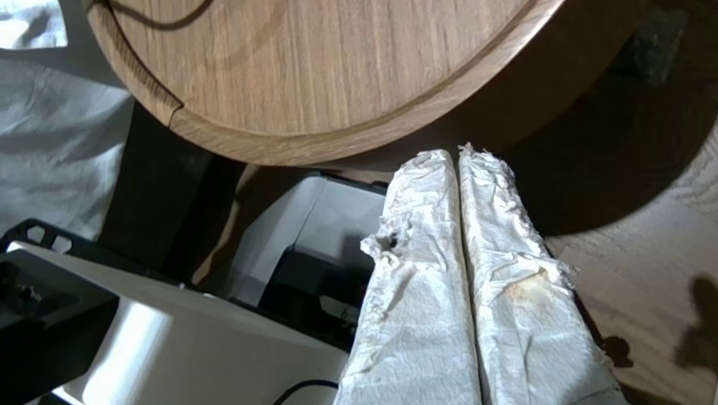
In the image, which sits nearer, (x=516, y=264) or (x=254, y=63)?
(x=516, y=264)

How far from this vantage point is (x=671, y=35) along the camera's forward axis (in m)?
0.747

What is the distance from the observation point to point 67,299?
313 millimetres

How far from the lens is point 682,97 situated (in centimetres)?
74.7

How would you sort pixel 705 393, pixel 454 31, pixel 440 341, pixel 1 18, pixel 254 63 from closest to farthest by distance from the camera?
pixel 440 341 < pixel 454 31 < pixel 254 63 < pixel 1 18 < pixel 705 393

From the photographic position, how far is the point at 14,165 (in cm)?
70.7

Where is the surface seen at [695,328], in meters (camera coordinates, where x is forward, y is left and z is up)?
(0.756, -0.470, -0.176)

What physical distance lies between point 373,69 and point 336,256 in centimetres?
43.4

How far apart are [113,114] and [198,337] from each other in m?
0.518

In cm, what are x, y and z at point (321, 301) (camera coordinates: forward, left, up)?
(74.3, 4.6, -12.7)

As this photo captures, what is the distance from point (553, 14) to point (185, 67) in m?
0.243

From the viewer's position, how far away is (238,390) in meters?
0.381

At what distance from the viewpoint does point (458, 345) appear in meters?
0.080

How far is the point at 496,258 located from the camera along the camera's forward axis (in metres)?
0.094

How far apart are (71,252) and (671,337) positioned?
0.778 m

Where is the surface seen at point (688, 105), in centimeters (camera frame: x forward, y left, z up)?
(74.3, -45.1, 13.3)

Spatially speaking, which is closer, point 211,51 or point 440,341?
point 440,341

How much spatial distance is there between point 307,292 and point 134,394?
1.448ft

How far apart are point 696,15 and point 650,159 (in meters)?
0.202

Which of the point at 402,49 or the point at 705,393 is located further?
the point at 705,393

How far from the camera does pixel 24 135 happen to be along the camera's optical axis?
698mm

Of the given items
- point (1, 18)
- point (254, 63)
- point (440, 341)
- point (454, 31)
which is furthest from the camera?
point (1, 18)

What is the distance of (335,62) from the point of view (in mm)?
329
